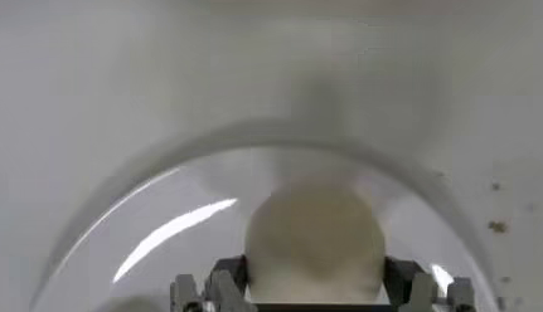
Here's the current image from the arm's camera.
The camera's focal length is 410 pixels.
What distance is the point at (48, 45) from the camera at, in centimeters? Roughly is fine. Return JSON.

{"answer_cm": 30}

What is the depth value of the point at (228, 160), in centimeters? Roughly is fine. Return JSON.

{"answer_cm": 28}

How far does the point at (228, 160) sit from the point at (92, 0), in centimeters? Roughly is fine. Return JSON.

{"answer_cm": 15}

